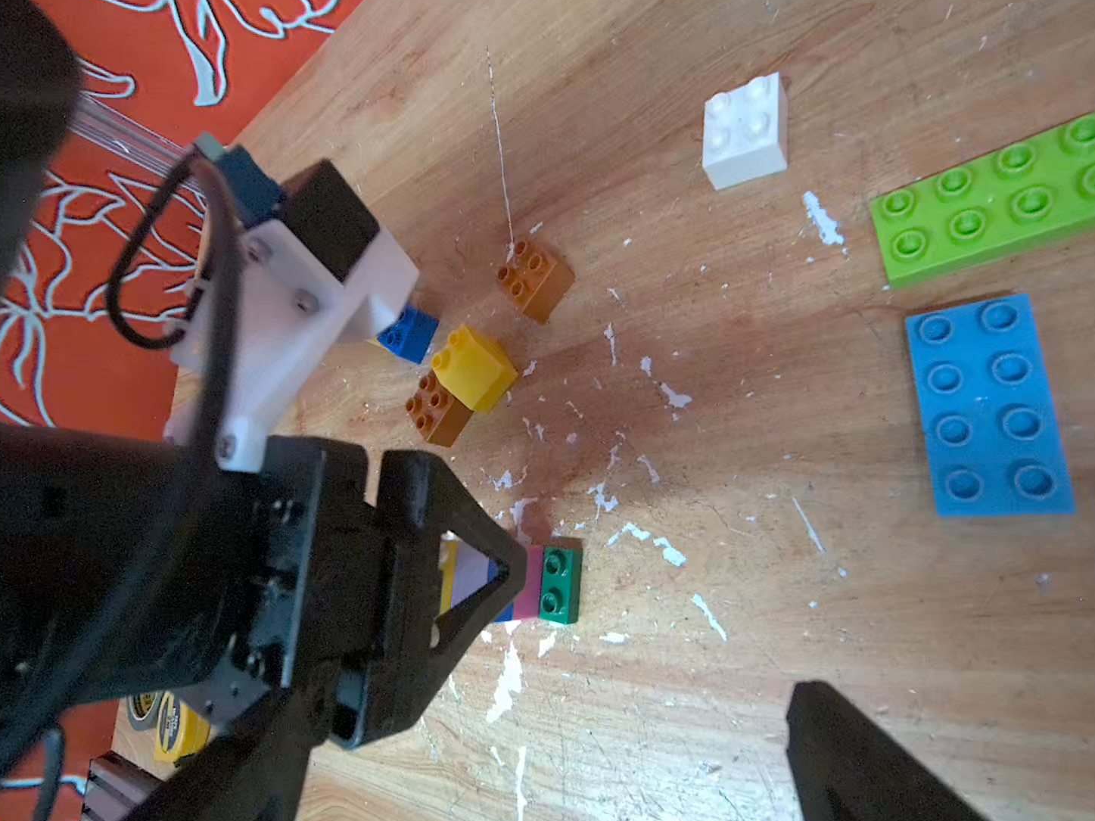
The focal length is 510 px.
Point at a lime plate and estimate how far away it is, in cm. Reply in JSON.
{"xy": [1006, 196], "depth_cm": 16.8}
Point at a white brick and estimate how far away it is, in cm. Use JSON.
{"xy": [744, 132], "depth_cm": 21.9}
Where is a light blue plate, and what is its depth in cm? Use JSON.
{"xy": [987, 408], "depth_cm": 16.0}
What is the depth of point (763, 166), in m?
0.22
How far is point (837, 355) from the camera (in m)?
0.20
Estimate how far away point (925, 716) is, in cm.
16.1
